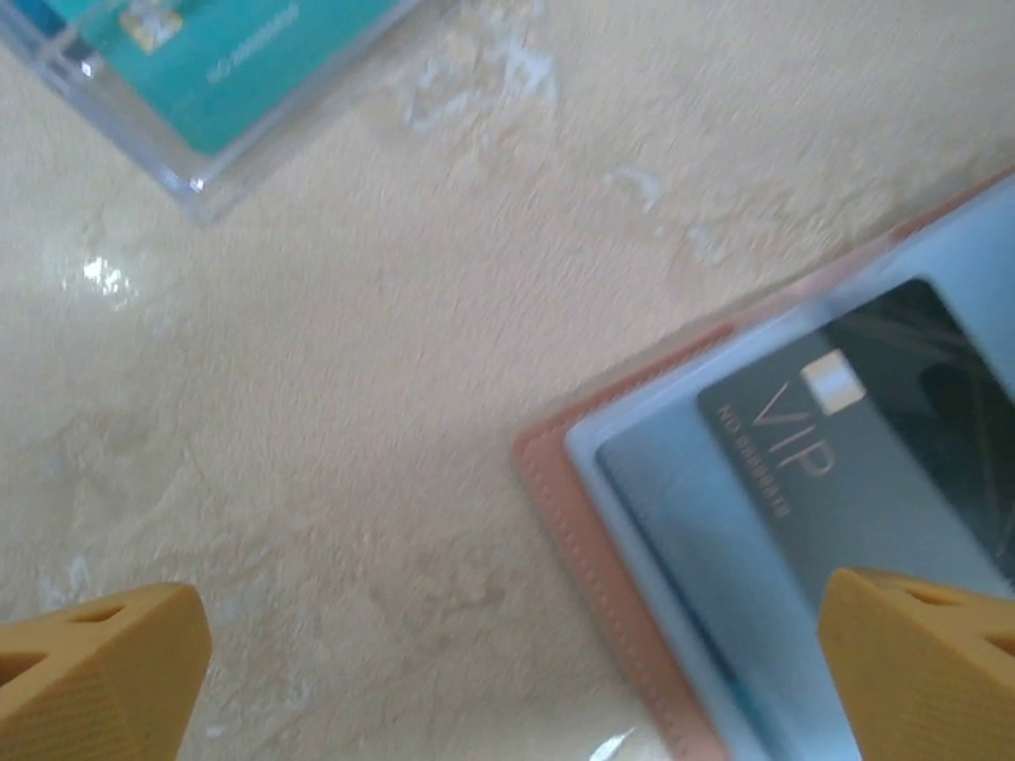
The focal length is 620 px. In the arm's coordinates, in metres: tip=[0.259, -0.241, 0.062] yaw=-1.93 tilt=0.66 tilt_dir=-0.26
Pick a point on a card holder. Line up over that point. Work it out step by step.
Card holder: at (555, 484)
Where the gripper would land: (521, 570)
Gap right in the image ≈ 0.008 m
Gap up in the image ≈ 0.020 m
Image right, in the arm's axes = (cos(yaw), sin(yaw)) = (cos(-1.93), sin(-1.93)) = (-0.352, -0.936)
Image up, in the arm's axes = (-sin(yaw), cos(yaw)) = (0.936, -0.352)
Move = gap right × image right + gap up × image up = 0.008 × (-0.352, -0.936) + 0.020 × (0.936, -0.352) = (0.016, -0.015) m
Goal = tip + move = (0.259, -0.241) + (0.016, -0.015) = (0.275, -0.256) m
Length of the move = √(0.016² + (-0.015)²) = 0.022 m
Lined up before the move (within 0.02 m)? 0.022 ≥ 0.02, so no
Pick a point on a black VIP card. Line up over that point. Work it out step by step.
Black VIP card: at (865, 452)
Where the gripper would land: (521, 570)
Gap right in the image ≈ 0.073 m
Gap up in the image ≈ 0.026 m
Image right, in the arm's axes = (cos(yaw), sin(yaw)) = (cos(-1.93), sin(-1.93)) = (-0.352, -0.936)
Image up, in the arm's axes = (-sin(yaw), cos(yaw)) = (0.936, -0.352)
Move = gap right × image right + gap up × image up = 0.073 × (-0.352, -0.936) + 0.026 × (0.936, -0.352) = (-0.001, -0.077) m
Goal = tip + move = (0.259, -0.241) + (-0.001, -0.077) = (0.258, -0.318) m
Length of the move = √((-0.001)² + (-0.077)²) = 0.077 m
Lined up before the move (within 0.02 m)? 0.077 ≥ 0.02, so no
